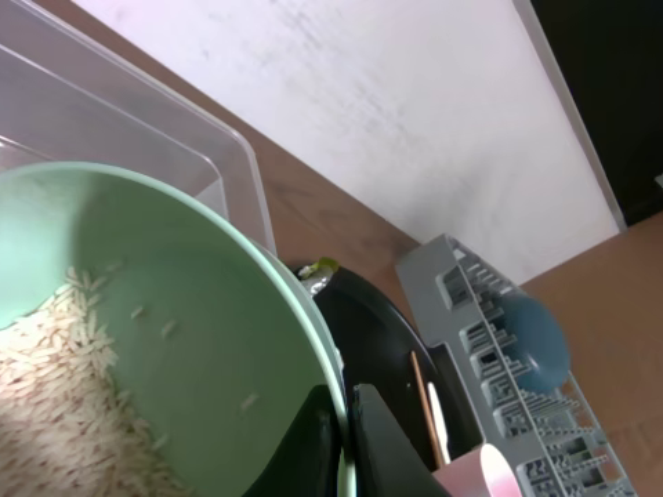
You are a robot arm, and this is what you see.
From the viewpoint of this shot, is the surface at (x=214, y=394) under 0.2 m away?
Yep
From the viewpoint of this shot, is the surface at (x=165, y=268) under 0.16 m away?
Yep
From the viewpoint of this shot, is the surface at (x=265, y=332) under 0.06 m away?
Nope
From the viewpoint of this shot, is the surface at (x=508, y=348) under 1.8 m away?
Yep
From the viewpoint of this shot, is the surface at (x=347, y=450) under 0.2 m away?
Yep
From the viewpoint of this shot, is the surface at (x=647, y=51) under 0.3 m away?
Nope
